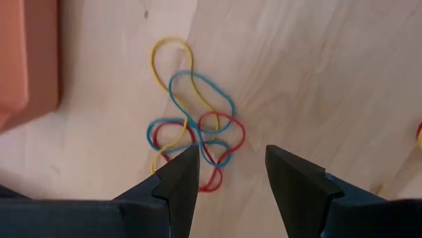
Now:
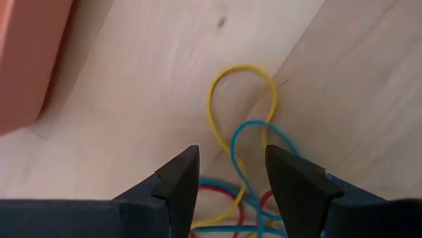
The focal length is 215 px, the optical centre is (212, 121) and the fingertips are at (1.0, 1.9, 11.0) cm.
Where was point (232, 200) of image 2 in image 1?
[182, 127]
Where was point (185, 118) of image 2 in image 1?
[143, 82]
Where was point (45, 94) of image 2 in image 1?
[58, 86]
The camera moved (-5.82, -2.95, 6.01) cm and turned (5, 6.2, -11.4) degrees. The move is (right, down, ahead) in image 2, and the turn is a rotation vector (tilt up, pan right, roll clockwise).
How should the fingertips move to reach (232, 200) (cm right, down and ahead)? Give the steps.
In image 1: (182, 127)
Lens distortion: small
With the camera's turn undone = (182, 127) rotated by (-5, -6.2, 11.4) degrees = (155, 138)
Parallax in x = 155 − 232 = -77 px
Pixels from centre = 155 − 212 = -57 px
Depth = (focal length × move right − pixels from centre × move ahead) ÷ parallax = (215 × (-5.82) − (-57) × 6.01) ÷ (-77) = (-1251.3 − (-342.57)) ÷ (-77) = -908.73 ÷ (-77) = 11.8 cm
Right of the camera = (x − centre x) × depth ÷ focal length = (232 − 212) × 11.8 ÷ 215 = 1.1 cm
Down from the camera = (y − centre y) × depth ÷ focal length = (200 − 121) × 11.8 ÷ 215 = 4.3 cm
Offset = (right, down, depth) − fingertips = (1.1, 4.3, 11.8) − (1.0, 1.9, 11.0) = (0.1, 2.4, 0.8) cm
Would the fingertips close on that exact spot? no
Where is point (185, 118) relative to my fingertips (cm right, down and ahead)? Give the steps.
In image 1: (143, 82)
Lens distortion: small
With the camera's turn undone = (143, 82) rotated by (-5, -6.2, 11.4) degrees = (125, 84)
Parallax in x = 125 − 185 = -60 px
Pixels from centre = 125 − 212 = -87 px
Depth = (focal length × move right − pixels from centre × move ahead) ÷ parallax = (215 × (-5.82) − (-87) × 6.01) ÷ (-60) = (-1251.3 − (-522.87)) ÷ (-60) = -728.43 ÷ (-60) = 12.1 cm
Right of the camera = (x − centre x) × depth ÷ focal length = (185 − 212) × 12.1 ÷ 215 = -1.5 cm
Down from the camera = (y − centre y) × depth ÷ focal length = (118 − 121) × 12.1 ÷ 215 = -0.2 cm
Offset = (right, down, depth) − fingertips = (-1.5, -0.2, 12.1) − (1.0, 1.9, 11.0) = (-2.5, -2.1, 1.1) cm
Would the fingertips close on that exact spot? no
